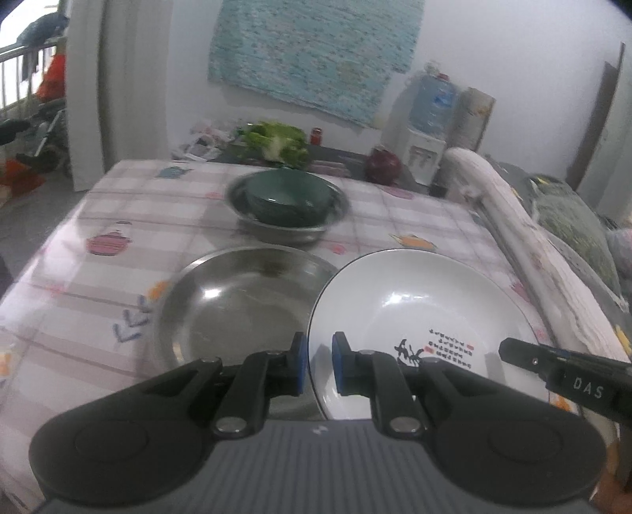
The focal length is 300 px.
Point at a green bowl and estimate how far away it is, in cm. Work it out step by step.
Pixel: (286, 198)
Edge pixels: (246, 197), (331, 197)
Apparent span = 331 - 246 = 85 px
Physical span ~ 11.1 cm
Depth = focal length * physical span / apparent span = 300 * 11.1 / 85 = 39.2 cm
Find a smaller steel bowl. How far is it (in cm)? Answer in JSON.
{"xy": [277, 229], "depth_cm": 33.5}
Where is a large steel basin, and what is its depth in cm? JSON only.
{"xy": [233, 305], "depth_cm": 29.0}
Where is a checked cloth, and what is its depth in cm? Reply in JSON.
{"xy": [99, 253], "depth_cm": 31.0}
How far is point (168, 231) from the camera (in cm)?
36.6
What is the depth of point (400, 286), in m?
0.214
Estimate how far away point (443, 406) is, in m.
0.068
